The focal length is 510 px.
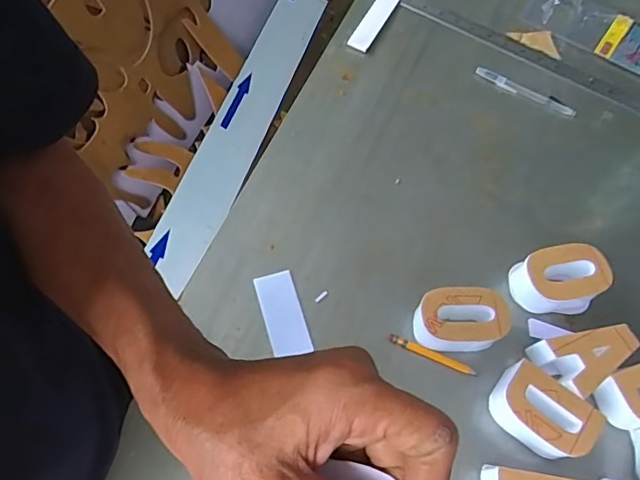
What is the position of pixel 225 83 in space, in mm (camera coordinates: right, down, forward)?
(-282, -471, 1540)

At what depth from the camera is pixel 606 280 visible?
0.509 meters

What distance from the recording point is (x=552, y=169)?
623 mm

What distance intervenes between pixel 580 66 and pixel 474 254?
0.348 m

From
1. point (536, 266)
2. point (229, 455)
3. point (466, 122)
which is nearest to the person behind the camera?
point (229, 455)

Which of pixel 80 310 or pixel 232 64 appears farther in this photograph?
pixel 232 64

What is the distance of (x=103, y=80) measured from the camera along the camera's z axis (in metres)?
1.226

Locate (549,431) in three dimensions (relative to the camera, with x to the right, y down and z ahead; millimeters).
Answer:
(196, 164, 439)

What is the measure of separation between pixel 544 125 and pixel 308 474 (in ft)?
1.937

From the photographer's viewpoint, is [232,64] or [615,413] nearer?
[615,413]

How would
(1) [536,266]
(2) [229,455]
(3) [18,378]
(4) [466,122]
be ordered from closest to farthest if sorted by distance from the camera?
(2) [229,455], (3) [18,378], (1) [536,266], (4) [466,122]

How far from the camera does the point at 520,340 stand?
53.4 cm

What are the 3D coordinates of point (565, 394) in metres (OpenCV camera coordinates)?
(0.218, 0.137, 0.456)

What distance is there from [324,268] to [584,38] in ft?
1.705

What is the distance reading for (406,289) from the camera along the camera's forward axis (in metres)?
0.530

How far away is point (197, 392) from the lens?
0.218m

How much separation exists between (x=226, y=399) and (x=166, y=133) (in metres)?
1.302

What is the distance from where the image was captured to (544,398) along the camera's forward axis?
45.3 centimetres

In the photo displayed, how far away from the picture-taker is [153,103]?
1.360 metres

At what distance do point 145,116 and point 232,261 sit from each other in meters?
0.941

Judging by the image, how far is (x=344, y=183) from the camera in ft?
1.959

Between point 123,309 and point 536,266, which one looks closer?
point 123,309

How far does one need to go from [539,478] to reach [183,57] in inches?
53.64
